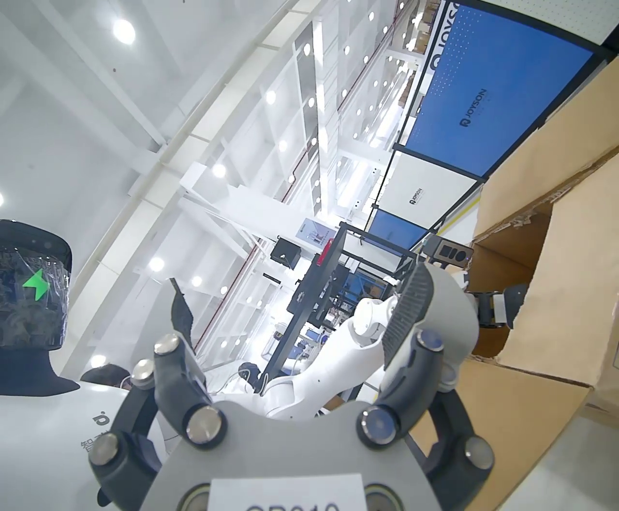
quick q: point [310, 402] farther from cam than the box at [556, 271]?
yes
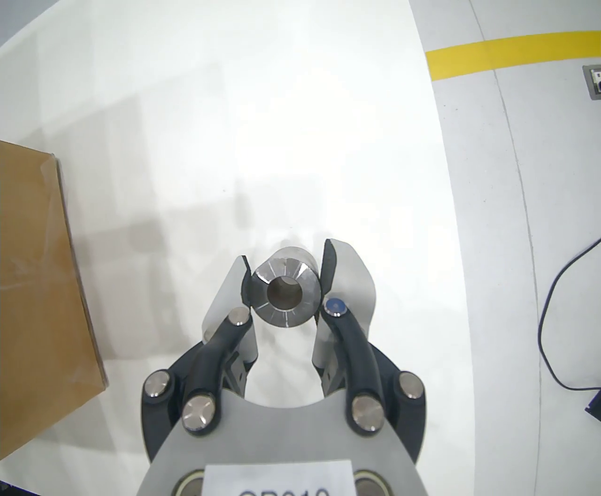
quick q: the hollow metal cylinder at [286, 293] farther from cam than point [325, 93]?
no
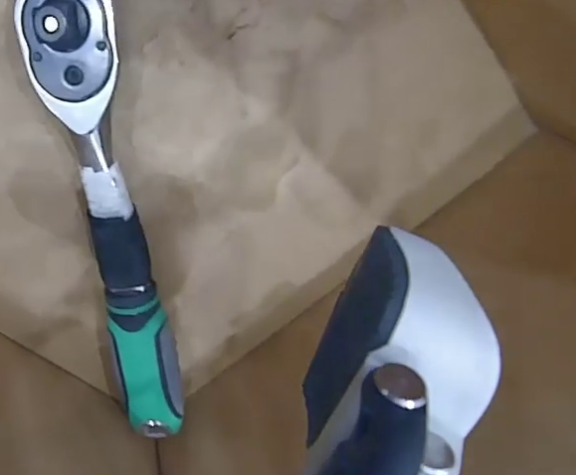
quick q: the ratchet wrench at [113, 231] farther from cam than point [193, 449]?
no
